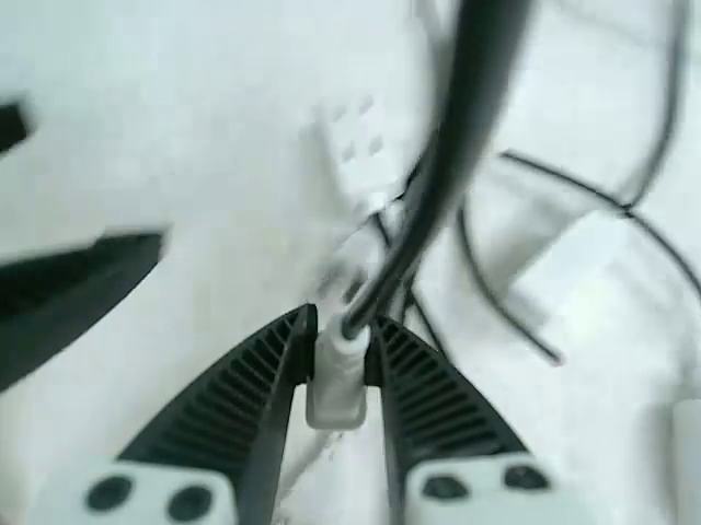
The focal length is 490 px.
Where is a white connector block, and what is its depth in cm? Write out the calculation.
Pixel: (539, 292)
Opposite edges: (515, 314), (617, 218)
Size in the image = sqrt((617 - 515)^2 + (314 - 218)^2) = 140 px
Real size: about 5.5 cm
Depth = focal length * real size / size in the image = 490 * 5.5 / 140 = 19.2 cm
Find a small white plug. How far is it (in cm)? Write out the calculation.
Pixel: (336, 405)
Opposite edges: (314, 371), (362, 374)
Size in the image = sqrt((362 - 314)^2 + (374 - 371)^2) = 48 px
Real size: about 1.3 cm
Depth = focal length * real size / size in the image = 490 * 1.3 / 48 = 13.3 cm
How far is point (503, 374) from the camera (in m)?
0.198
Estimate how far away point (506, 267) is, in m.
0.212
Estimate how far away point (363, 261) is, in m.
0.219
